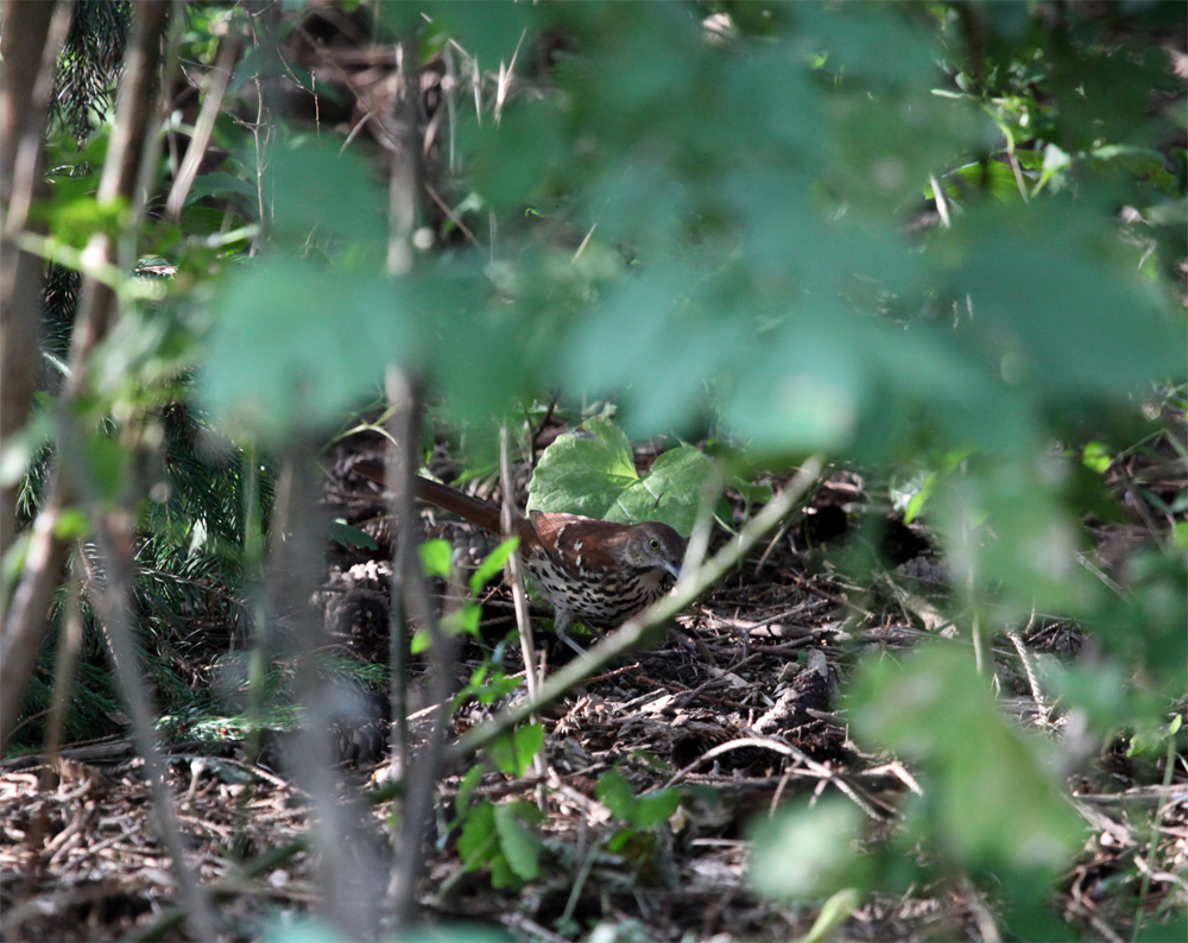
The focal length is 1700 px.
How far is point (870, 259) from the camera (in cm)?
57.3
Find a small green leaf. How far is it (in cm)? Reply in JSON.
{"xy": [615, 480], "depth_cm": 131.9}
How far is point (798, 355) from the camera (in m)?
0.56
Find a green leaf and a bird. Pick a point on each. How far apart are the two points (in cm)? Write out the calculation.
Green leaf: pixel (967, 760), depth ≈ 60.3 cm
Bird: pixel (574, 556), depth ≈ 136.7 cm
Difference in the image plane ≈ 15.2 cm
Depth difference = 136.7 - 60.3 = 76.4 cm
Total distance = √(difference in the image plane² + depth difference²) = √(15.2² + 76.4²) = 77.9 cm
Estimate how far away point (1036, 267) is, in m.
0.58
